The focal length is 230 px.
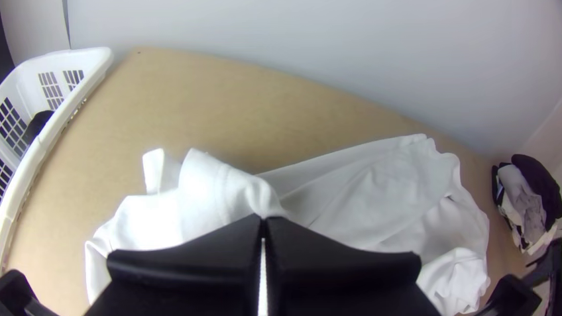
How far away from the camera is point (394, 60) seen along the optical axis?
46.9cm

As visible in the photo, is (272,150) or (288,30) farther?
(288,30)

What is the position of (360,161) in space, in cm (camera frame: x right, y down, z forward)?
(11.1, 0.5, 30.5)

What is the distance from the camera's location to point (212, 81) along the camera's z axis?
0.337 m

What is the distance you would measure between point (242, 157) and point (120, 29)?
51.5cm

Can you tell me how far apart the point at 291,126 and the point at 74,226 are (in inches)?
12.04

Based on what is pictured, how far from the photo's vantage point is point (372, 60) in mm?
478

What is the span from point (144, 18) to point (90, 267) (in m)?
0.538

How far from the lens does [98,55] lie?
0.279 metres

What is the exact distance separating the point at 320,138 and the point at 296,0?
0.978 ft

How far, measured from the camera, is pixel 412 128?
44.3 cm

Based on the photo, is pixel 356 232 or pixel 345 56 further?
pixel 345 56

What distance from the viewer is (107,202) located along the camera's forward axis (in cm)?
18.5

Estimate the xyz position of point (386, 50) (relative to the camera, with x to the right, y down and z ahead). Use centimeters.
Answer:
(25.2, -24.9, 45.3)

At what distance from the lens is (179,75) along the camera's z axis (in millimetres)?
325

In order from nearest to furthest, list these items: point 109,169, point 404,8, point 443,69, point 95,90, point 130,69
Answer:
point 109,169, point 95,90, point 130,69, point 404,8, point 443,69

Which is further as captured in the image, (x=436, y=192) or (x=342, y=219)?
(x=436, y=192)

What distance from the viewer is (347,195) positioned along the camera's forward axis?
26.4cm

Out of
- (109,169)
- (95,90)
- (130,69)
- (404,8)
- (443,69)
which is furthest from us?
(443,69)

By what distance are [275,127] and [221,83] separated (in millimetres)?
116

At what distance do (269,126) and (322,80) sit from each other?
29.0 cm

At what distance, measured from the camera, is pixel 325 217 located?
0.786 feet

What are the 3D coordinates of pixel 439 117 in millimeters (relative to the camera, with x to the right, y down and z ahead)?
(501, -125, 583)
